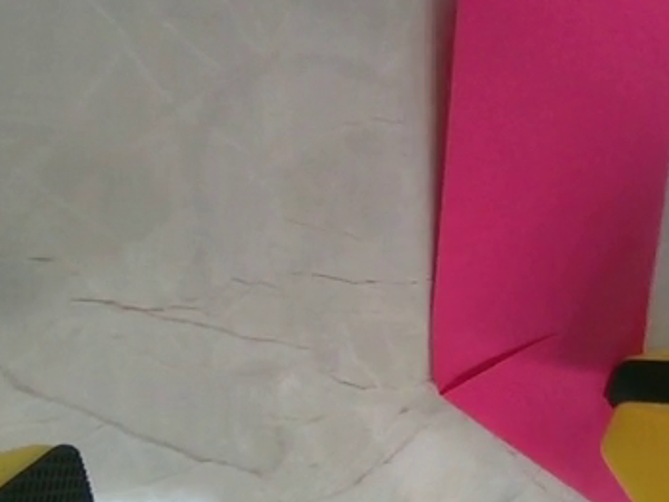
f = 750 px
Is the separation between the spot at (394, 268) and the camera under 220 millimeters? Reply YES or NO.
YES
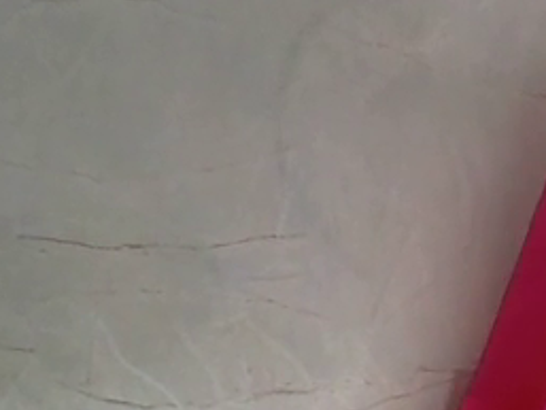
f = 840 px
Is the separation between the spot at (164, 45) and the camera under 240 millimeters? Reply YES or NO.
YES
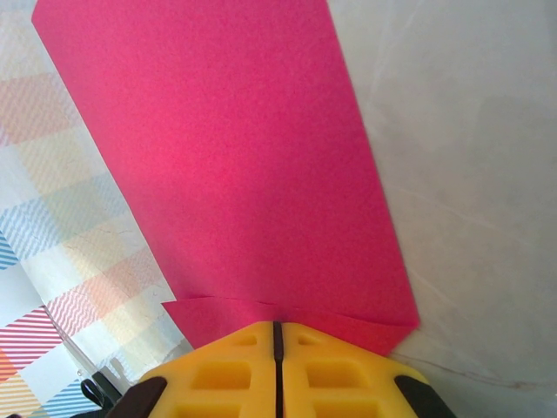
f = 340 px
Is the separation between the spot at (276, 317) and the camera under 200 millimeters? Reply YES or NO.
YES
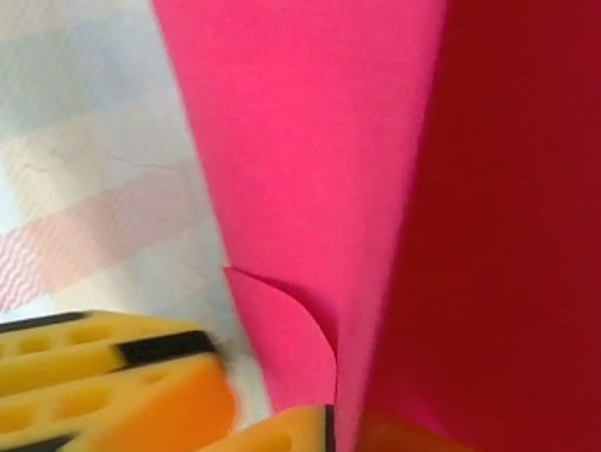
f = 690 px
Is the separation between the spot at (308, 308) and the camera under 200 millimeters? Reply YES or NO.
YES
